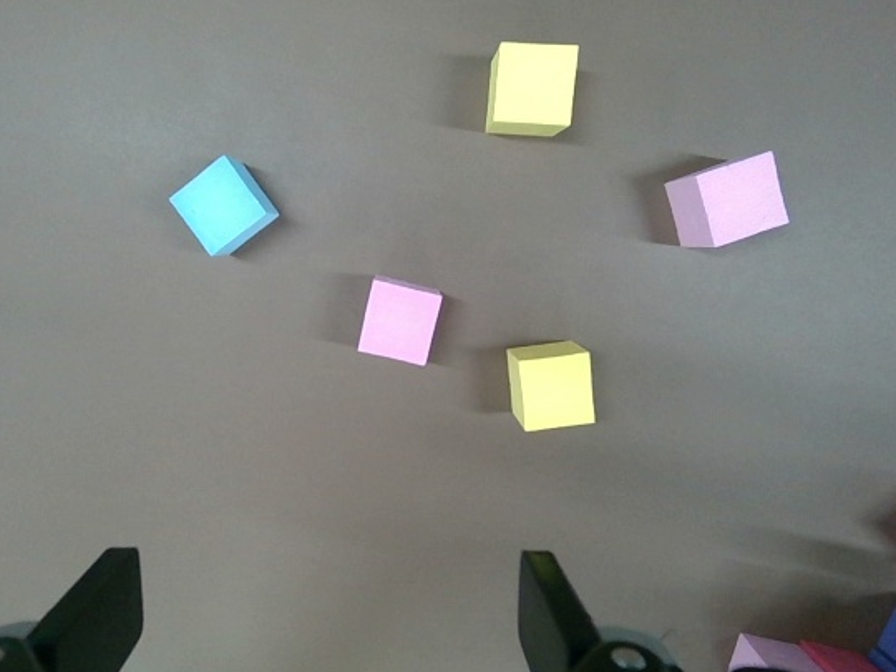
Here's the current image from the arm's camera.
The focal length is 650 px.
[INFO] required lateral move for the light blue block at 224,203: left
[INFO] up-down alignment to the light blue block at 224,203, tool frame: 146 mm up
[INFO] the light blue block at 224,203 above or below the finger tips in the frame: above
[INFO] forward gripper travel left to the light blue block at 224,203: 382 mm
